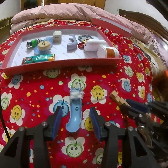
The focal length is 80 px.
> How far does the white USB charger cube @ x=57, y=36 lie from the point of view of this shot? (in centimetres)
18.5 centimetres.
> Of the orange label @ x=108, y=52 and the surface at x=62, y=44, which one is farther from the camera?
I'd go with the surface at x=62, y=44.
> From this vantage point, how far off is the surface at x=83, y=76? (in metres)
The depth is 0.160 metres.
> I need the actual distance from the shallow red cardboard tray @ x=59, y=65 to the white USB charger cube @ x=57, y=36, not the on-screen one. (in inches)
Around 4.3 inches.
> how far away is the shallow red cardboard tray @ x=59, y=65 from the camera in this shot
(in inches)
About 5.7 inches from the camera.
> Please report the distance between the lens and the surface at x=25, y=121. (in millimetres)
Around 96 millimetres.
